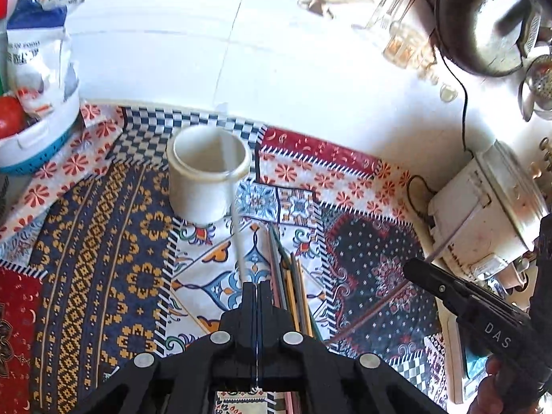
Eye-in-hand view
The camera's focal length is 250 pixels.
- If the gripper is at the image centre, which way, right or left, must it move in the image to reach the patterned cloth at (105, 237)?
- left
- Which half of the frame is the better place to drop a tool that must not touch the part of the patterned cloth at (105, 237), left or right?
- right
